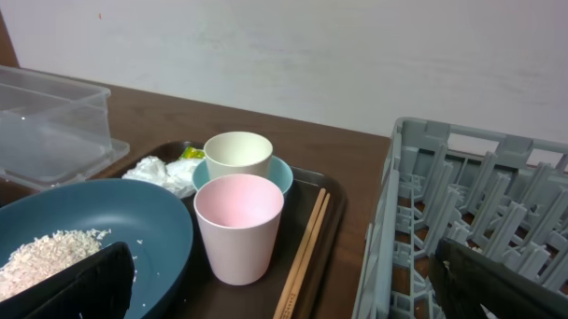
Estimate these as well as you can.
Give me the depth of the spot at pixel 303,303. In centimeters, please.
Roughly 26.9 cm from the viewpoint.

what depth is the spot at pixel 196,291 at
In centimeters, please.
Maybe 27.4 cm.

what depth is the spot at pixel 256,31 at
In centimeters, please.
It's 59.5 cm away.

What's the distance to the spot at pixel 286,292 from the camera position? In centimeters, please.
Maybe 27.5 cm.

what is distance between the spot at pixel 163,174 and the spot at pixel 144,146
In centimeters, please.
I'd say 15.3 cm.

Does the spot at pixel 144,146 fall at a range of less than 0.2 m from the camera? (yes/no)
no

